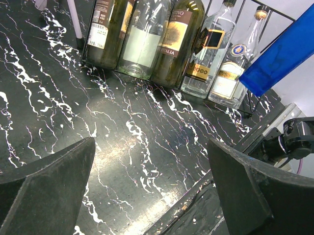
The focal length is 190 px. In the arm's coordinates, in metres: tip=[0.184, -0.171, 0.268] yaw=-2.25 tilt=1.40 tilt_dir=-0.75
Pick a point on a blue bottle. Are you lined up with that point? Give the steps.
Blue bottle: at (287, 51)
Where the gripper would land, going straight down: (101, 190)
Offset right in the image ≈ 0.257 m
Offset up in the image ≈ 0.212 m
Image right, in the arm's axes = (cos(yaw), sin(yaw)) = (cos(-2.25), sin(-2.25)) = (-0.628, -0.778)
Image up, in the arm's axes = (-sin(yaw), cos(yaw)) = (0.778, -0.628)
Move = offset right × image right + offset up × image up = 0.257 × (-0.628, -0.778) + 0.212 × (0.778, -0.628) = (0.004, -0.333) m
Target = tip + move = (0.184, -0.171) + (0.004, -0.333) = (0.188, -0.504) m
Distance to move = √(0.004² + (-0.333)²) = 0.333 m
Lined up (within 0.02 m)? 0.333 ≥ 0.02, so no
